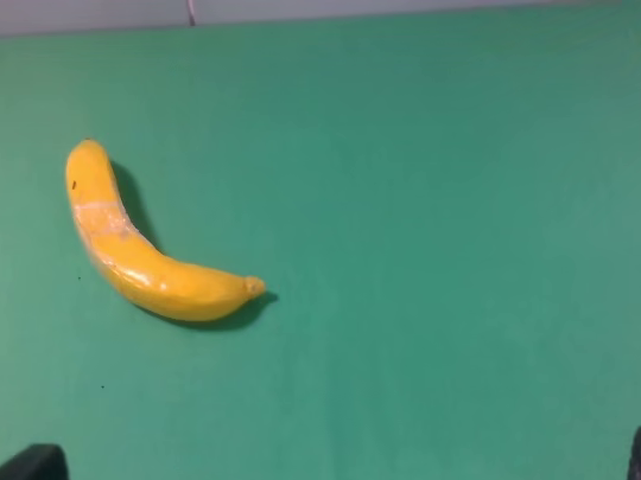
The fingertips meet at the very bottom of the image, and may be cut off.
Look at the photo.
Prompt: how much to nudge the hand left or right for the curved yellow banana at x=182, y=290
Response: Left: 7.9 centimetres.

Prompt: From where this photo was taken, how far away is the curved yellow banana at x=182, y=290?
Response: 40.6 centimetres.

